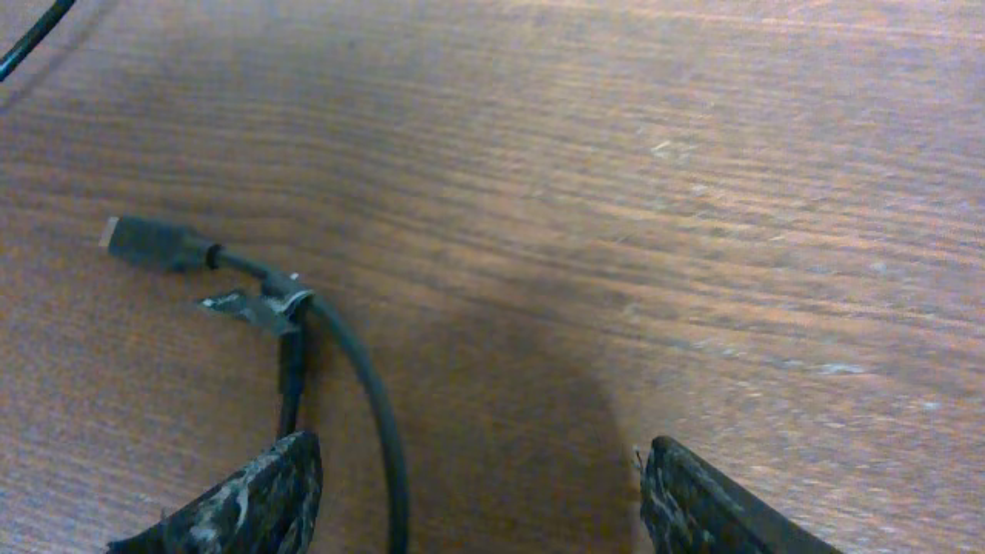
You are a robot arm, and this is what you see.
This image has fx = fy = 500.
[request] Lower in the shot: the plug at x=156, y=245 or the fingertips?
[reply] The fingertips
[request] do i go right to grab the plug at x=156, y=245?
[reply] No
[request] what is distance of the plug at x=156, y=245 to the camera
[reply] 13.8 centimetres
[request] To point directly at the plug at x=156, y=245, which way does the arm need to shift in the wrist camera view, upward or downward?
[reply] Up
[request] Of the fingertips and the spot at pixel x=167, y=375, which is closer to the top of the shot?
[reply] The spot at pixel x=167, y=375
